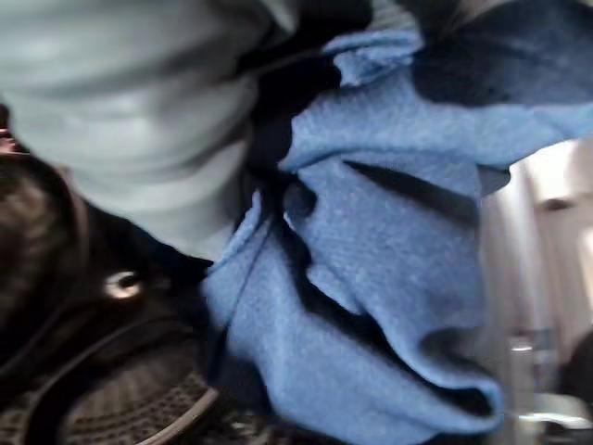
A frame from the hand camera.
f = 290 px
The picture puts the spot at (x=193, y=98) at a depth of 7.2 centimetres.
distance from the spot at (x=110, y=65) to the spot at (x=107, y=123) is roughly 1.5 centimetres
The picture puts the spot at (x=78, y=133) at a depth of 7.4 centimetres.
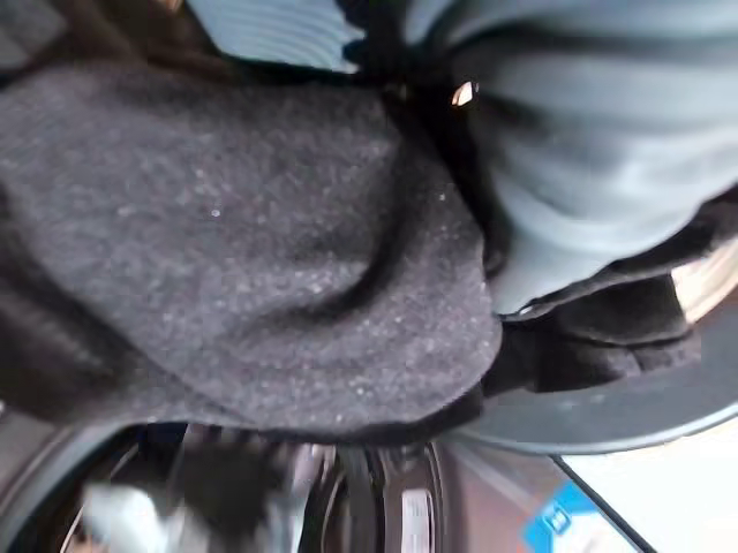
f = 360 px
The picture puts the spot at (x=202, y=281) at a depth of 6.4 centimetres.
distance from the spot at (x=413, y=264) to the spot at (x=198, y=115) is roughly 4.5 centimetres
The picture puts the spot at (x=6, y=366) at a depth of 6.8 centimetres.
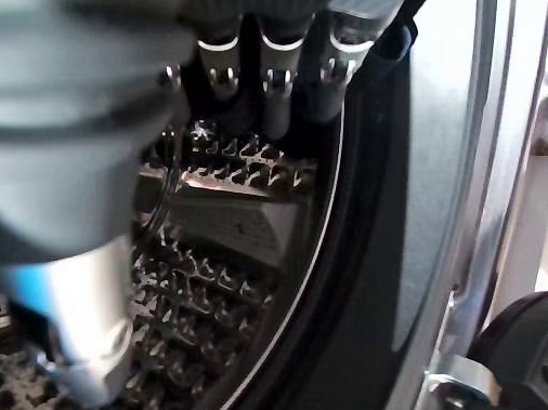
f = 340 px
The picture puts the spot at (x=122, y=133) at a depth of 5.1 centimetres.
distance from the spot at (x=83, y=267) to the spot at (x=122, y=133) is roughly 2.6 centimetres
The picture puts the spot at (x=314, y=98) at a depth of 13.9 centimetres.
